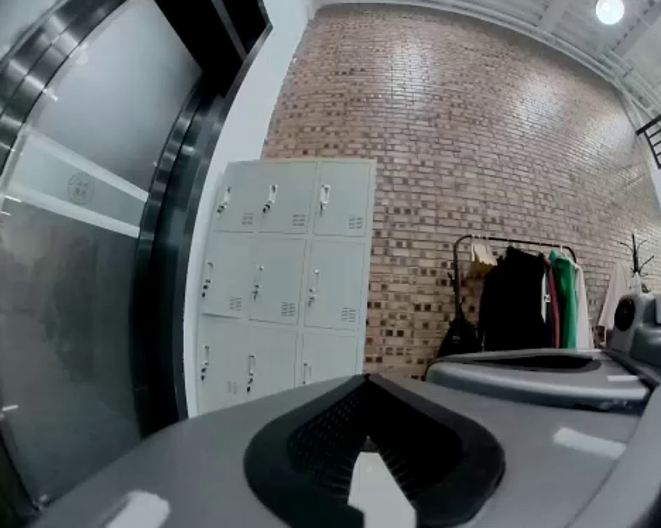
Query: What's the depth to the surface at (x=456, y=215)? (in centimeters)
Result: 138.1 cm
Query: Please report the distance between the lens and the surface at (x=247, y=124). (in centimeters)
Result: 142.7 cm
Query: Need depth of the surface at (x=197, y=178) from the camera. (in centimeters)
Result: 103.6 cm
Query: Say the depth of the surface at (x=283, y=187). (in centimeters)
Result: 114.0 cm
Query: Looking at this photo, what's the depth of the surface at (x=212, y=247)? (in centimeters)
Result: 113.9 cm
Query: From where this photo was taken, how far away is the surface at (x=187, y=252)? (in centimeters)
Result: 102.2 cm
Query: how far away is the surface at (x=247, y=124) from the surface at (x=305, y=168)
(in centimeters)
Result: 76.2 cm
Query: Report the depth value at the surface at (x=305, y=168). (in centimeters)
Result: 114.0 cm
